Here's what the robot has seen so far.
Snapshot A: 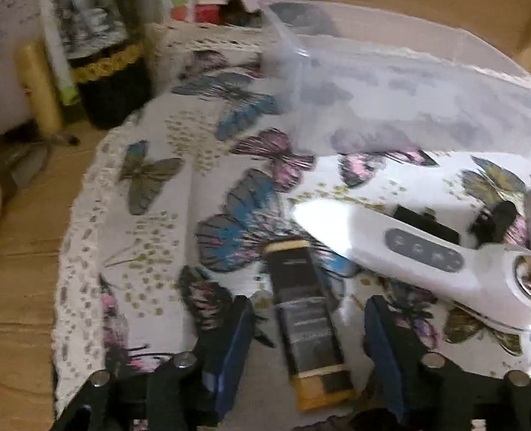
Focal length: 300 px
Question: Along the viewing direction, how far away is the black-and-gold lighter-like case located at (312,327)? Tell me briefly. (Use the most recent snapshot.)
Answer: That's 114 mm.

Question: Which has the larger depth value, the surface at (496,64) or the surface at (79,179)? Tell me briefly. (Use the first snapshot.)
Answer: Probably the surface at (496,64).

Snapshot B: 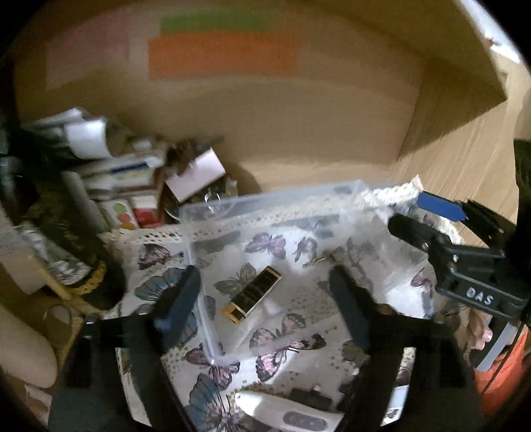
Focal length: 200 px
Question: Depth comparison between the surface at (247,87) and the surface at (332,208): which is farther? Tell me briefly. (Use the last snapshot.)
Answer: The surface at (332,208).

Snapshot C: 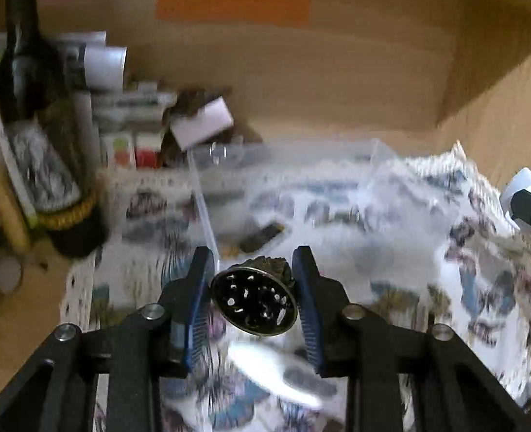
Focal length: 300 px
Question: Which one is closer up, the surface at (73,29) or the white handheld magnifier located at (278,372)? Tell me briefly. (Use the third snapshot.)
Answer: That's the white handheld magnifier located at (278,372).

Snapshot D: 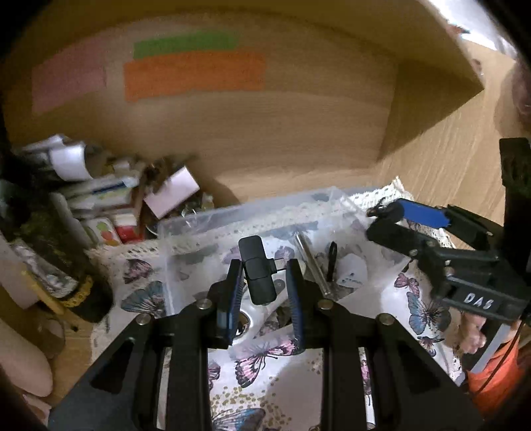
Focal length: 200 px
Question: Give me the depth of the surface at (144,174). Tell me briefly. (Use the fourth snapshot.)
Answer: It's roughly 227 mm from the lens.

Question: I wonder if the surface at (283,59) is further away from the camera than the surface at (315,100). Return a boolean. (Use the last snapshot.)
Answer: False

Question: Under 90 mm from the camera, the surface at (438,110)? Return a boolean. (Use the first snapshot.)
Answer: False

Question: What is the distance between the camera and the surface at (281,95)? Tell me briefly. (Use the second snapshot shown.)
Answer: Depth: 268 mm.

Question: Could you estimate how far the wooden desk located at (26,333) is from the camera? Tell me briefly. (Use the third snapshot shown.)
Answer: 194 mm.

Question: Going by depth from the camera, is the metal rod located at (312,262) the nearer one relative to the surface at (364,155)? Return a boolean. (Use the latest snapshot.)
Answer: True

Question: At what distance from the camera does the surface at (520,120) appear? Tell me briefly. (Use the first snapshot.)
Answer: Looks like 179 mm.

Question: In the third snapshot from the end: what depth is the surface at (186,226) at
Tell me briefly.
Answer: It's about 192 mm away.

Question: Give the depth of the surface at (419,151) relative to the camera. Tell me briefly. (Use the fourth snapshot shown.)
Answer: It's roughly 330 mm from the lens.

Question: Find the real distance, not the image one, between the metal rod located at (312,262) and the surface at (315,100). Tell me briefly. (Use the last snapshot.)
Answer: The distance is about 269 mm.

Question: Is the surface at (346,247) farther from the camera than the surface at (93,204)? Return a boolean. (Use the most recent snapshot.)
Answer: True

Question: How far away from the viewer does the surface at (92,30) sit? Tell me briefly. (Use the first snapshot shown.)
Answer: Its depth is about 159 mm.

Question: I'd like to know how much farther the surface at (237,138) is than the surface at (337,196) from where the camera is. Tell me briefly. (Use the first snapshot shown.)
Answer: My estimate is 30 mm.

